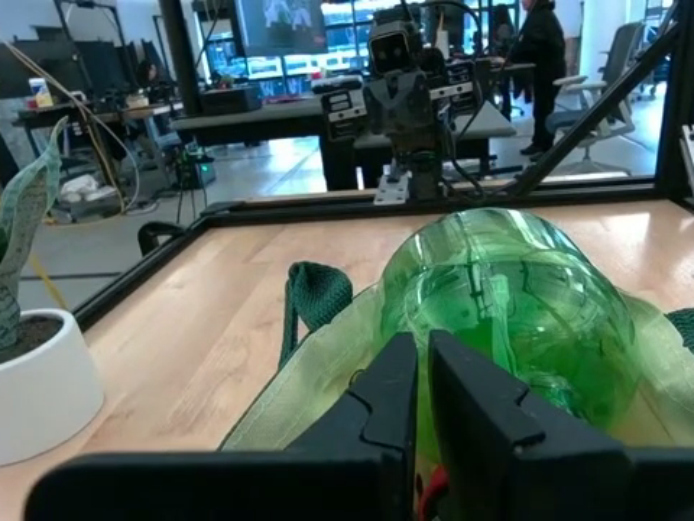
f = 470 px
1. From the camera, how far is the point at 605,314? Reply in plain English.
Looks like 12.6cm.
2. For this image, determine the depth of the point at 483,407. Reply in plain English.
6.8cm from the camera.
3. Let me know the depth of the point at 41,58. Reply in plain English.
420.1cm.
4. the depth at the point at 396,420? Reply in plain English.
About 6.5cm from the camera.
